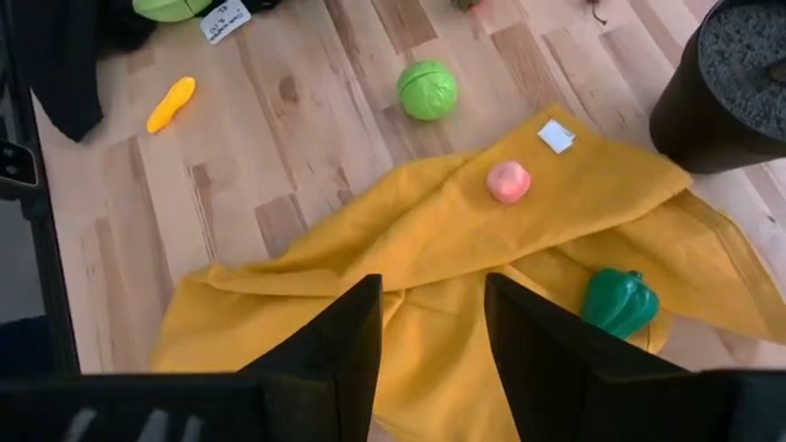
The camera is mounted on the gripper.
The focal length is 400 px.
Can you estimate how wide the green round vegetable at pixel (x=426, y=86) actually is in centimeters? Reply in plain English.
The green round vegetable at pixel (x=426, y=86) is approximately 4.8 centimeters in width.
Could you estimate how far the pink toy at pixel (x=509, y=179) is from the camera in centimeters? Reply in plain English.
From where the picture was taken, the pink toy at pixel (x=509, y=179) is about 30.5 centimeters away.
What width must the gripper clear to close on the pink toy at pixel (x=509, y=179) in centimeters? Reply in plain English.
The real-world width of the pink toy at pixel (x=509, y=179) is close to 3.0 centimeters.
